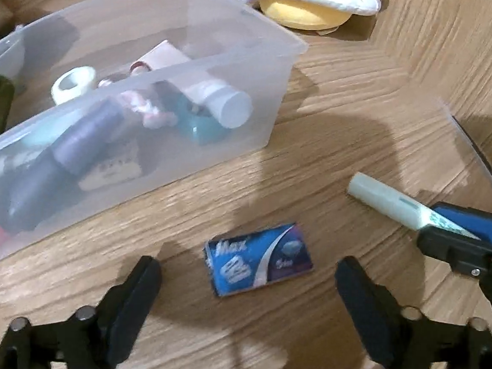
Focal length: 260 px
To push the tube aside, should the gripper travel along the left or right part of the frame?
right
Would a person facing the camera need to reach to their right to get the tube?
no
